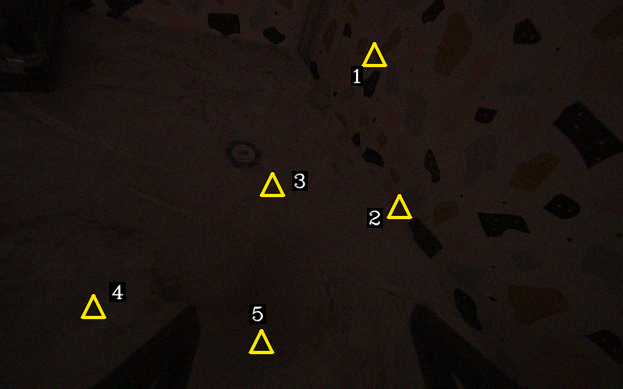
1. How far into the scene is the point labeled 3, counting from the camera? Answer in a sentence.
The point labeled 3 sits about 25.5 cm away.
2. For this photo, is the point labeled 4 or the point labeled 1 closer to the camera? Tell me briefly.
The point labeled 4, it seems.
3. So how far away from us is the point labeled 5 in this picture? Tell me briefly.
Approximately 17.1 cm.
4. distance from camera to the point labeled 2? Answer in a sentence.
The camera is 36.4 cm from the point labeled 2.
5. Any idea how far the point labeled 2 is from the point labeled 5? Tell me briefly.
Around 28.5 cm.
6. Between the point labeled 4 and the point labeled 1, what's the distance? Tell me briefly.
Looks like 44.5 cm.
